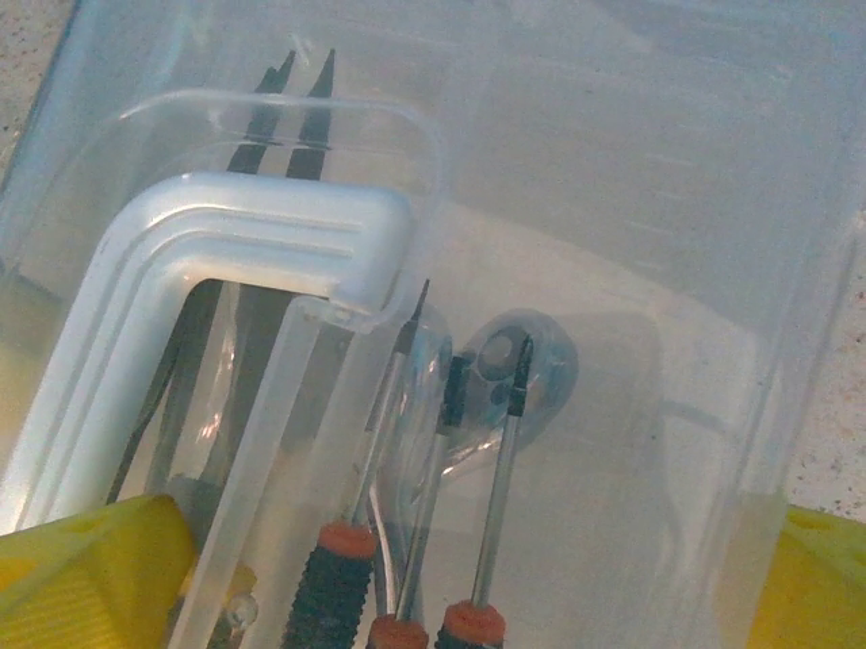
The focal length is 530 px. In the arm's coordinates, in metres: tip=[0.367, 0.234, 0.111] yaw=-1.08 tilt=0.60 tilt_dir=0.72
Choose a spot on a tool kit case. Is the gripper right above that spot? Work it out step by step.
Tool kit case: at (654, 162)
Where the gripper would land: (485, 460)
Error right in the picture: about 0.064 m
Error up in the picture: about 0.107 m
Picture right, in the arm's axes = (cos(yaw), sin(yaw)) = (cos(-1.08), sin(-1.08)) = (0.471, -0.882)
Picture up, in the arm's axes = (-sin(yaw), cos(yaw)) = (0.882, 0.471)
Move = error right * picture right + error up * picture up = 0.064 * (0.471, -0.882) + 0.107 * (0.882, 0.471) = (0.125, -0.006) m
New position = tip + move = (0.367, 0.234) + (0.125, -0.006) = (0.492, 0.228) m
Length of the move = sqrt(0.125^2 + (-0.006)^2) = 0.125 m
Lined up (within 0.02 m)? 0.125 >= 0.02, so no
